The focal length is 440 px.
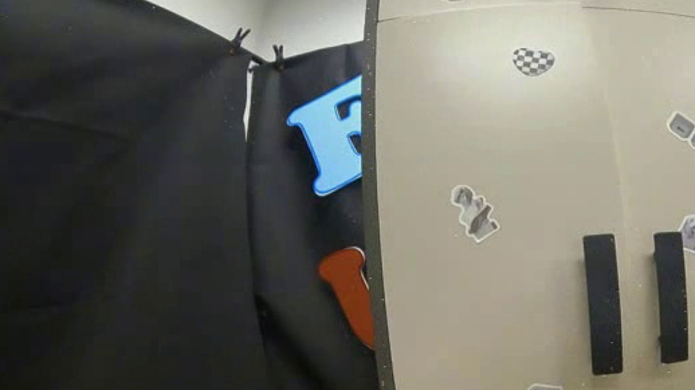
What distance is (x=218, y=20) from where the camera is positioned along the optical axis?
1.541 metres

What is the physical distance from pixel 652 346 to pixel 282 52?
1.249 metres

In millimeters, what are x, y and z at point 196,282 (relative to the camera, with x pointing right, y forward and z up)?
(-350, 926, -196)

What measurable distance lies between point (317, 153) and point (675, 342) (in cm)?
98.4

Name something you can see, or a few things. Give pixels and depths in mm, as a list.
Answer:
- tall grey cabinet (586, 270): 336 mm

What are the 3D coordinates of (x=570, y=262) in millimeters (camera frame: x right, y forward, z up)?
(200, 351, -65)

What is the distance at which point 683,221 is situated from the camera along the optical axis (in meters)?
0.320

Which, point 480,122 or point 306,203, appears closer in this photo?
point 480,122

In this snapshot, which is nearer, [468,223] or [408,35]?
[468,223]

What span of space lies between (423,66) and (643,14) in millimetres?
272

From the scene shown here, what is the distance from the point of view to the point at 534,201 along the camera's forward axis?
37.7cm

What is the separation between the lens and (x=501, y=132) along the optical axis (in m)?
0.407

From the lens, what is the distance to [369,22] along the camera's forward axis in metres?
0.515

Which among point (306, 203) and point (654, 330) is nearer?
point (654, 330)

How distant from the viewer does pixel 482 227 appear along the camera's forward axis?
0.388 metres

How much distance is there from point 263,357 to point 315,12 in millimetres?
1484

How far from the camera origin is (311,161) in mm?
1170

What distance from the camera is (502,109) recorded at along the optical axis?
1.354 feet
